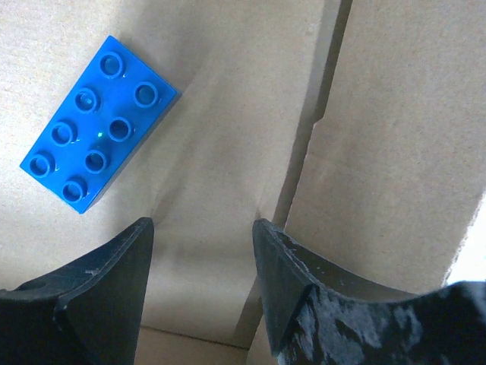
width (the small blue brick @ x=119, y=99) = 0.032 meters
